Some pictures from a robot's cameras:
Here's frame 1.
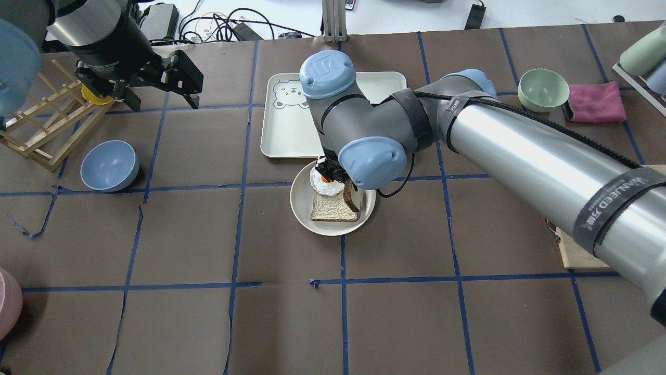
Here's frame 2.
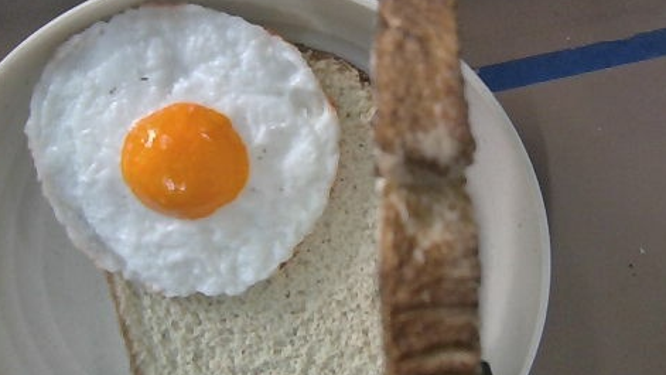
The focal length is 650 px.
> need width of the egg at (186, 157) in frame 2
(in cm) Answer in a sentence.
I'd put it at 9.2 cm.
